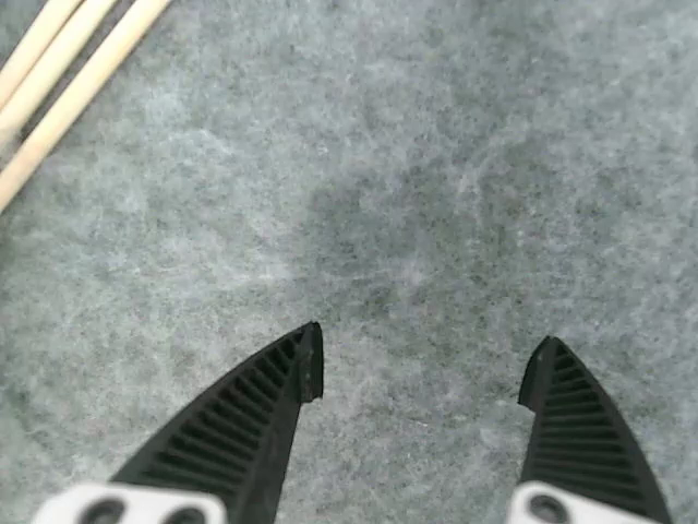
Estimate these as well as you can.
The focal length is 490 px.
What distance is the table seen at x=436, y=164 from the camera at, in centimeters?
Roughly 12.9 cm.
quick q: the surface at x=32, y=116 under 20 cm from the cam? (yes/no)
Yes.
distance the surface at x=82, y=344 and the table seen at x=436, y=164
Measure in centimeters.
Roughly 11.0 cm.
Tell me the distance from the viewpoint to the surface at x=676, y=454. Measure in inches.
Roughly 5.3 in.
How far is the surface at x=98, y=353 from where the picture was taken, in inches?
Roughly 5.5 in.
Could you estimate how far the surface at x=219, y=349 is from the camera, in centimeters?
Roughly 13.7 cm.
